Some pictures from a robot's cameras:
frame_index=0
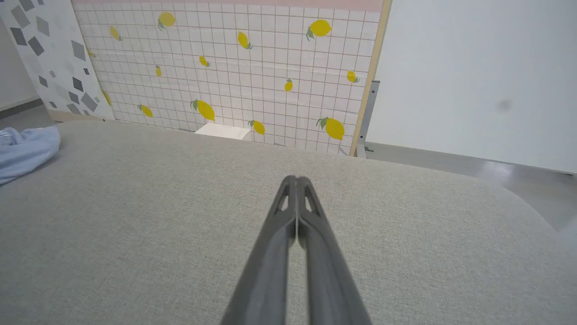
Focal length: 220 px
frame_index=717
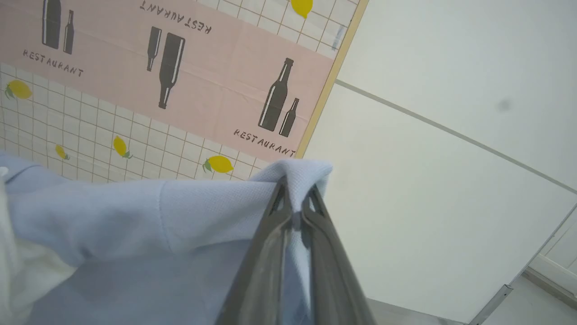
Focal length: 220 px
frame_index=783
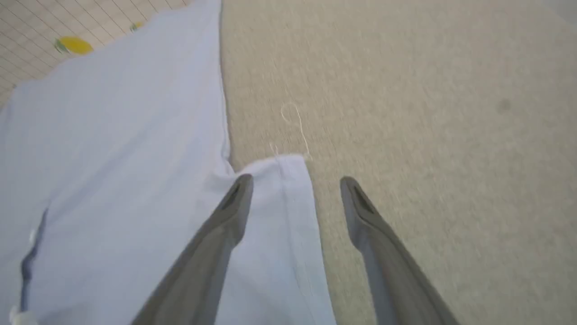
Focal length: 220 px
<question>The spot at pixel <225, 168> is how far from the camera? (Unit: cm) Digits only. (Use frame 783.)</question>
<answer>18.2</answer>
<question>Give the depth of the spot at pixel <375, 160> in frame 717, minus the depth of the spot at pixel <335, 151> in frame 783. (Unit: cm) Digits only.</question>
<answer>56.5</answer>
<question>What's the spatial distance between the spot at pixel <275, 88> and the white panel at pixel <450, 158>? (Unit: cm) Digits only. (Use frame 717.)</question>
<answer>62.6</answer>
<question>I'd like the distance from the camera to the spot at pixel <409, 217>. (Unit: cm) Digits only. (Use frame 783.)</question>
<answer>14.4</answer>
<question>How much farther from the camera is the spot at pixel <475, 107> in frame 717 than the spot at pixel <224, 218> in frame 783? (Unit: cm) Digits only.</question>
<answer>59.0</answer>
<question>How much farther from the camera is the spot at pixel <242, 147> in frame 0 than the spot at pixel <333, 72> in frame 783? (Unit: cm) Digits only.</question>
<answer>24.3</answer>
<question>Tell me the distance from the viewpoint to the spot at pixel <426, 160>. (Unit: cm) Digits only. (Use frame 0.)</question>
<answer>110.7</answer>
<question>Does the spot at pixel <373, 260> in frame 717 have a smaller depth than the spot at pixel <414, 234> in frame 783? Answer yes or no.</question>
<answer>No</answer>
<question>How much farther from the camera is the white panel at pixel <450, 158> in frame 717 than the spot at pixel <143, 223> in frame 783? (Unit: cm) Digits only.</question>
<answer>55.9</answer>
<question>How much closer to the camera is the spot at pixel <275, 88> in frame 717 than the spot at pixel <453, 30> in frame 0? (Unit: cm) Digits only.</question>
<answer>23.1</answer>
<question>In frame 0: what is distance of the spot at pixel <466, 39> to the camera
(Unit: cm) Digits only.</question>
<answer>81.8</answer>
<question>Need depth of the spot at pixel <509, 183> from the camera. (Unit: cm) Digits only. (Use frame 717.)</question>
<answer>78.0</answer>
